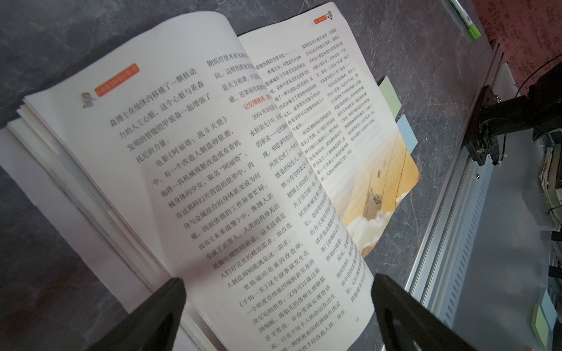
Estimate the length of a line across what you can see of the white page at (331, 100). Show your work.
True size ≈ 25.8 cm
Edges: (287, 20), (393, 210)
Apparent size = √((393 - 287)² + (210 - 20)²) = 218 px
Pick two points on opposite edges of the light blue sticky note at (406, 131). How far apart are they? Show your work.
True size ≈ 5.2 cm
Edges: (400, 117), (414, 148)
Apparent size = √((414 - 400)² + (148 - 117)²) = 34 px
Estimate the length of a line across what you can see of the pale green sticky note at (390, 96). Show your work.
True size ≈ 5.1 cm
Edges: (383, 80), (398, 112)
Apparent size = √((398 - 383)² + (112 - 80)²) = 35 px
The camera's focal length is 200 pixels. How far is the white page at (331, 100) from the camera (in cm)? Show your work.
Distance from the camera = focal length · true size / apparent size = 200 · 25.8 / 218 = 23.7 cm
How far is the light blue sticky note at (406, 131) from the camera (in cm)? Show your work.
Distance from the camera = focal length · true size / apparent size = 200 · 5.2 / 34 = 30.6 cm
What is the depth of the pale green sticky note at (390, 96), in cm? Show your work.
Distance from the camera = focal length · true size / apparent size = 200 · 5.1 / 35 = 29.1 cm
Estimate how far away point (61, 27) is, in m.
0.136
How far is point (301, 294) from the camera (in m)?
0.152
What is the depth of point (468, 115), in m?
0.418
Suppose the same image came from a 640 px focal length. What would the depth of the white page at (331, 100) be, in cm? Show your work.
Distance from the camera = focal length · true size / apparent size = 640 · 25.8 / 218 = 75.7 cm
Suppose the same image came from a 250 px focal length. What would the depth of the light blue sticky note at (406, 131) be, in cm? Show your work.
Distance from the camera = focal length · true size / apparent size = 250 · 5.2 / 34 = 38.2 cm
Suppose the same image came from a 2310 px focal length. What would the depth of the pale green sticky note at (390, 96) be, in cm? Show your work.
Distance from the camera = focal length · true size / apparent size = 2310 · 5.1 / 35 = 336.6 cm
